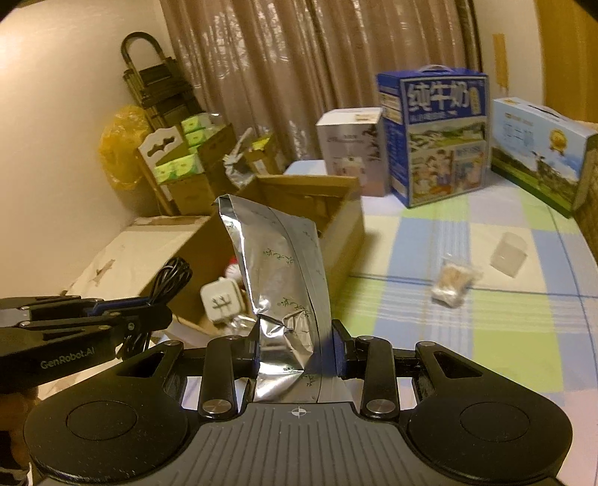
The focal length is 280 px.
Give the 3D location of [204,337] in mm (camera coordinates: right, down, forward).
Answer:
(-100, 84, 279)

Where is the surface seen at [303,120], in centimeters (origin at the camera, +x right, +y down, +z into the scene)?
(3.0, -86.4, 161.1)

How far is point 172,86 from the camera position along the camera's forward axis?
155.7 centimetres

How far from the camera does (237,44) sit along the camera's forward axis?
132.2 centimetres

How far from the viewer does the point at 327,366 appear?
11.0 centimetres

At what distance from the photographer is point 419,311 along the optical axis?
37.9 centimetres

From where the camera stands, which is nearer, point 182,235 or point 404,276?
point 404,276

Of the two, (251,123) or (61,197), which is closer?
(61,197)

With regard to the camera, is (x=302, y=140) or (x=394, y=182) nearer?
(x=394, y=182)

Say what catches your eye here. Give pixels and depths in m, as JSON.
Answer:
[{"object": "silver foil pouch", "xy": [279, 269], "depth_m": 0.121}]

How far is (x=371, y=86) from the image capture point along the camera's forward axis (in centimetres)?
129.9

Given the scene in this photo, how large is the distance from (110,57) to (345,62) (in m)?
1.472

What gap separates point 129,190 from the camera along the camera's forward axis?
4.850ft

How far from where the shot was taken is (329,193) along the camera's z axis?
1.584ft

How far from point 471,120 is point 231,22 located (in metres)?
1.586

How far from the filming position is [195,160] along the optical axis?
112.7cm

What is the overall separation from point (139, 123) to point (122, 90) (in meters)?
0.372

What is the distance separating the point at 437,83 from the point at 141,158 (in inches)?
55.45
